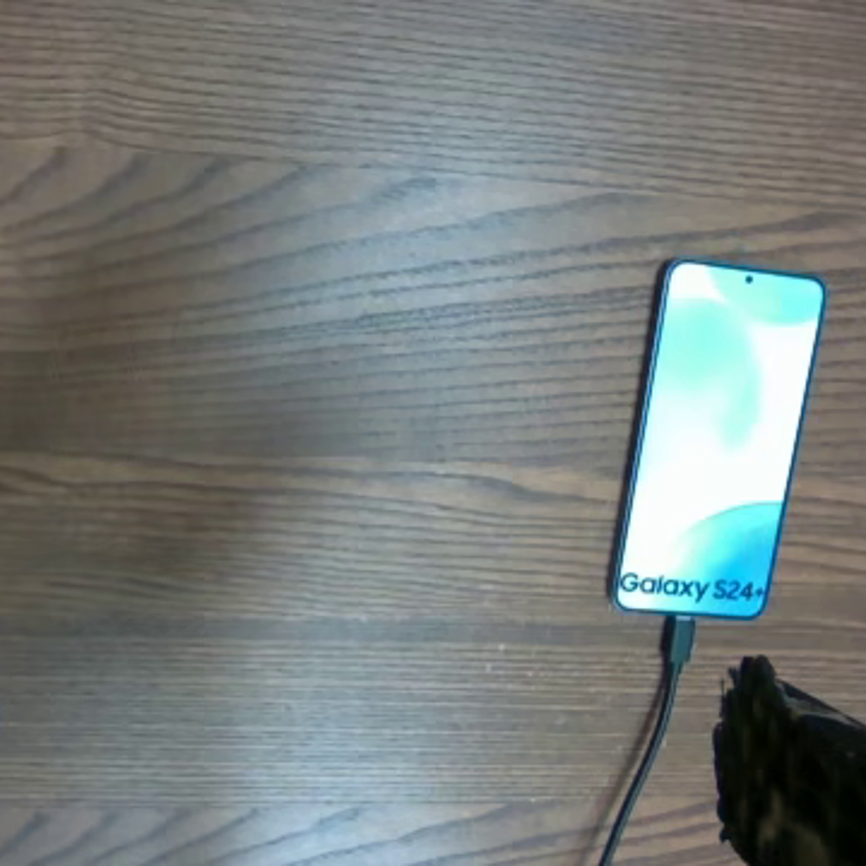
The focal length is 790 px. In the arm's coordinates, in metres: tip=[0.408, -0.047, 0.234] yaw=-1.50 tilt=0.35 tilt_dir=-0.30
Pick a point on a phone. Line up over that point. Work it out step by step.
Phone: at (739, 313)
Where the gripper would land: (283, 441)
Gap right in the image ≈ 0.195 m
Gap up in the image ≈ 0.056 m
Image right, in the arm's axes = (cos(yaw), sin(yaw)) = (cos(-1.50), sin(-1.50)) = (0.071, -0.997)
Image up, in the arm's axes = (-sin(yaw), cos(yaw)) = (0.997, 0.071)
Move = gap right × image right + gap up × image up = 0.195 × (0.071, -0.997) + 0.056 × (0.997, 0.071) = (0.070, -0.190) m
Target = tip + move = (0.408, -0.047) + (0.070, -0.190) = (0.478, -0.237) m
Distance to move = √(0.070² + (-0.190)²) = 0.202 m
Lined up before moving (within 0.02 m)? 0.202 ≥ 0.02, so no
